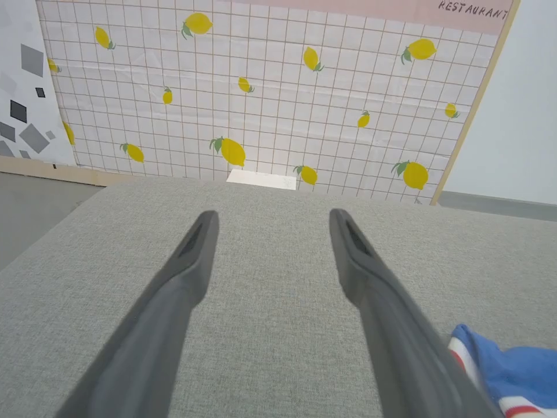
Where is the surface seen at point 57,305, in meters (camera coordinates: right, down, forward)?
(-0.176, 0.077, 0.215)

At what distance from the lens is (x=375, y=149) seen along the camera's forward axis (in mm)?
825

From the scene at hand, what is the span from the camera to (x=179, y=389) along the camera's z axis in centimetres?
17.6

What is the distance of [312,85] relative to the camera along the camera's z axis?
0.743 meters

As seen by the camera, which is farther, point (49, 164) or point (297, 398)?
point (49, 164)

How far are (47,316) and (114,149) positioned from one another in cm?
80.5

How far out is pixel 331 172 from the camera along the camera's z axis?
0.872 metres

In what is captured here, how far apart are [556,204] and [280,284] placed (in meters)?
1.297

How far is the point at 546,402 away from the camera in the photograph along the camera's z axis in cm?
18.9

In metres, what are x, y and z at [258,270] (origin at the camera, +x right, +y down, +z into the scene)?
(-0.019, 0.056, 0.261)

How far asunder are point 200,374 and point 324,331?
0.092 metres

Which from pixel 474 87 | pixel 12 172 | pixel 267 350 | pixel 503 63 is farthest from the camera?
pixel 12 172

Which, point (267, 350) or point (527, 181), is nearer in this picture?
point (267, 350)

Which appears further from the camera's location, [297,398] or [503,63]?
[503,63]

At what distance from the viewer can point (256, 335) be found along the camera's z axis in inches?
8.25

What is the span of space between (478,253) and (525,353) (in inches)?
5.13

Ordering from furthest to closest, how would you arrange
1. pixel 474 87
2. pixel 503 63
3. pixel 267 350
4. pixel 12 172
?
pixel 12 172 → pixel 503 63 → pixel 474 87 → pixel 267 350

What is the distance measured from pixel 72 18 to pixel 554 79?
137.2 centimetres

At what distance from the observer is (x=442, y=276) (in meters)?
0.283

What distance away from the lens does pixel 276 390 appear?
180 millimetres

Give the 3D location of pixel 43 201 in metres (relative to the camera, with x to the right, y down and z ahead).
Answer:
(-0.763, -0.025, 0.869)

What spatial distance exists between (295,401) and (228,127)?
0.749m

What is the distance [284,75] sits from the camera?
2.412 ft
